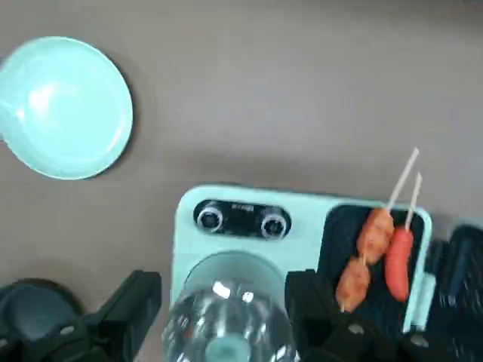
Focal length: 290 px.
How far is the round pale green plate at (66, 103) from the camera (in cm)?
40.7
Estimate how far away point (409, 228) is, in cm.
39.6
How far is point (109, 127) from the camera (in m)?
0.430
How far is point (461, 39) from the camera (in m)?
0.406
